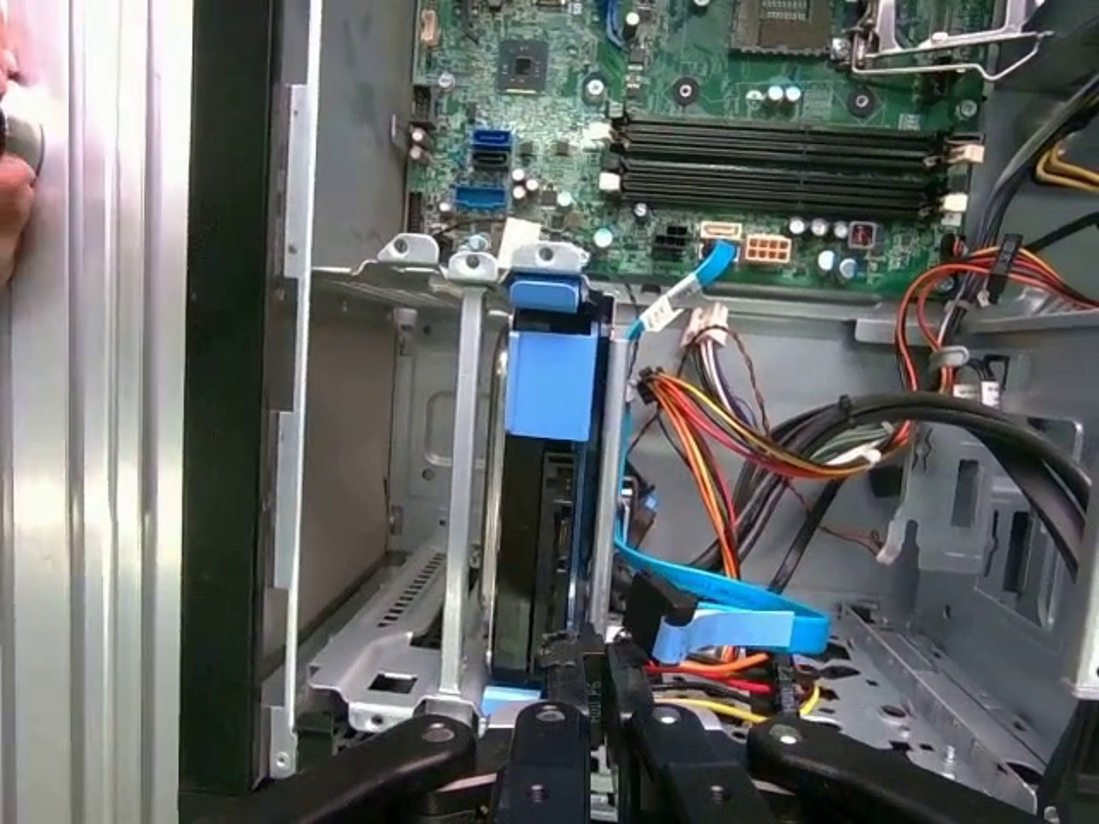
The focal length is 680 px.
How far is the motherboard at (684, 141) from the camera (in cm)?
28.6
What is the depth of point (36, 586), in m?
0.358
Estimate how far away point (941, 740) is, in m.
0.215
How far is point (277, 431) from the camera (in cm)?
16.5
